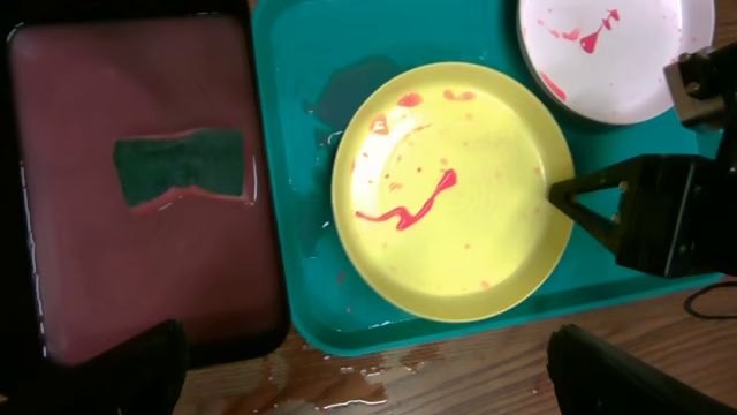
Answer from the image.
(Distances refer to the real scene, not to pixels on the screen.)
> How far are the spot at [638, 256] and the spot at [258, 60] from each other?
Somewhere around 29.1 centimeters.
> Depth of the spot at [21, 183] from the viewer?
About 26.7 centimeters from the camera.
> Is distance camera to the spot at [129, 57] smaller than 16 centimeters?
no
